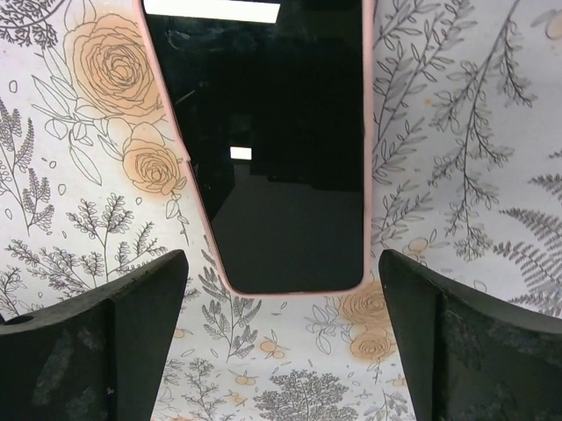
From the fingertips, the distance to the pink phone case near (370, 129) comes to 6.5 cm.
